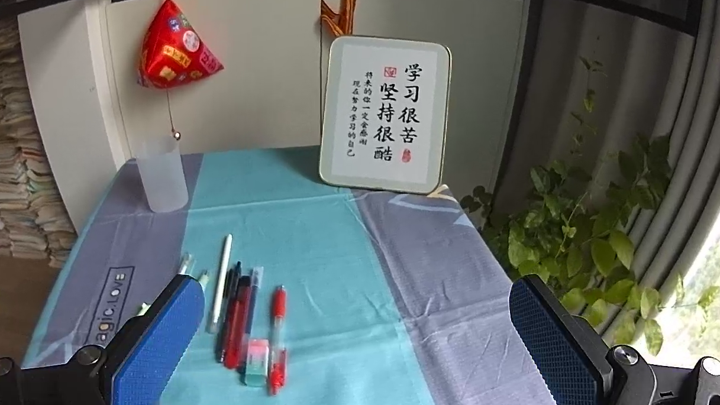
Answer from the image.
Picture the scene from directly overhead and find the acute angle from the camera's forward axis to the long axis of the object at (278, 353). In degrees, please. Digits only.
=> 10
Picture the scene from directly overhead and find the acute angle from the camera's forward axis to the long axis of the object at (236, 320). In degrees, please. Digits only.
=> 6
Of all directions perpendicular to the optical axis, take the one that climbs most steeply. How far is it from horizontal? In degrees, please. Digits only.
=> 55
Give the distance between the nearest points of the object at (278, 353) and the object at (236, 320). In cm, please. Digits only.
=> 2.7
